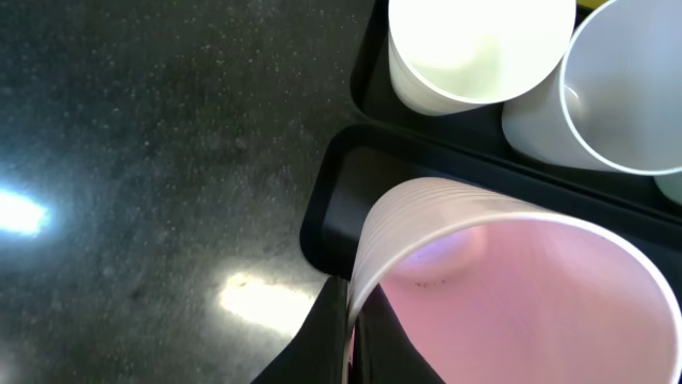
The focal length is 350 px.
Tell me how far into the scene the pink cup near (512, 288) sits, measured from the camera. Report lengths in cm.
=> 12.1
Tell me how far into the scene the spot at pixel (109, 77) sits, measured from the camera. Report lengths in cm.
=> 23.8
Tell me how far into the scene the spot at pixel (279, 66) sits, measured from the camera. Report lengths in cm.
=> 23.5
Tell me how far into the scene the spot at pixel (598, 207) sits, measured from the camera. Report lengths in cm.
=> 21.3
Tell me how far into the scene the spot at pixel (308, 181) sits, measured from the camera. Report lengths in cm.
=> 23.2
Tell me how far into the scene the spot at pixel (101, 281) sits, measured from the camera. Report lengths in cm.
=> 23.3
